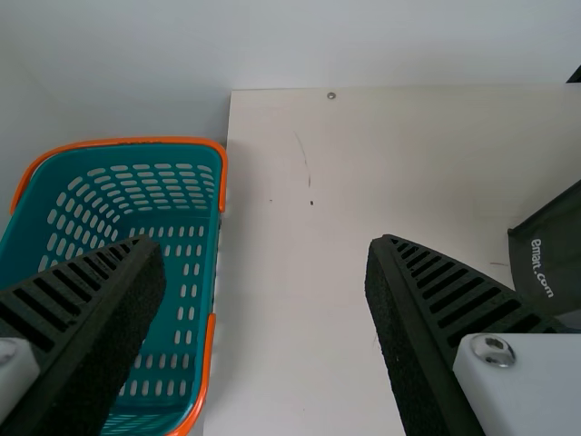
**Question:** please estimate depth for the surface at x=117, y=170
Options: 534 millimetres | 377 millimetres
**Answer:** 534 millimetres

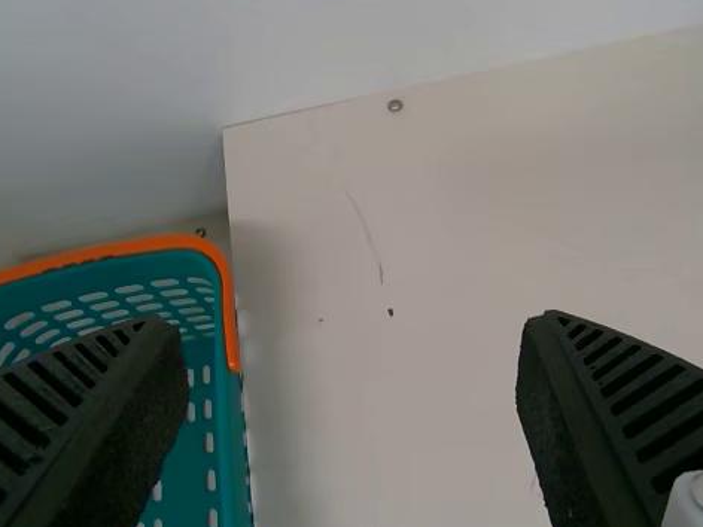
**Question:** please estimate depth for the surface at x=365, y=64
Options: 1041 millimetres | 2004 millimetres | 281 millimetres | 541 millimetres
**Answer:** 541 millimetres

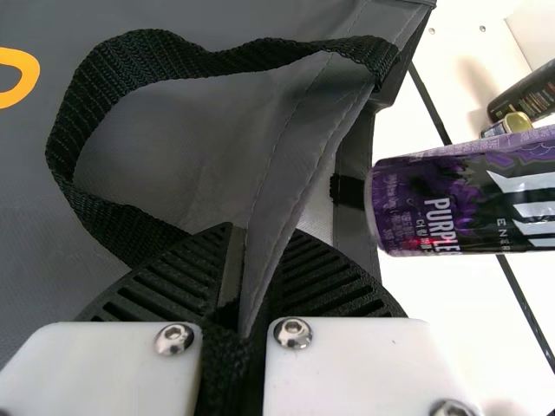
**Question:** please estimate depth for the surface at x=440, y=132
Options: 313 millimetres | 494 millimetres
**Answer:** 494 millimetres

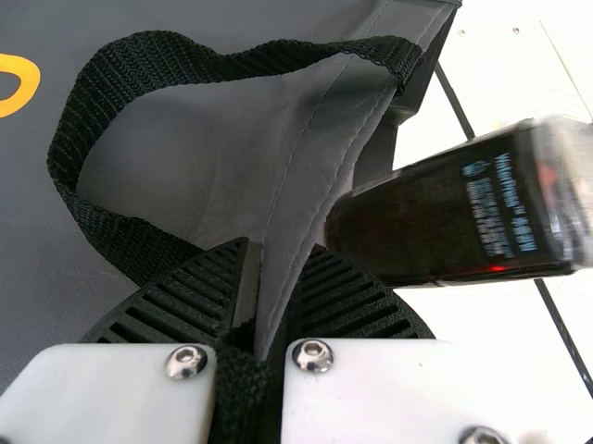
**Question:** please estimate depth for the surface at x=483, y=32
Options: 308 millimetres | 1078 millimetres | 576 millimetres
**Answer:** 576 millimetres

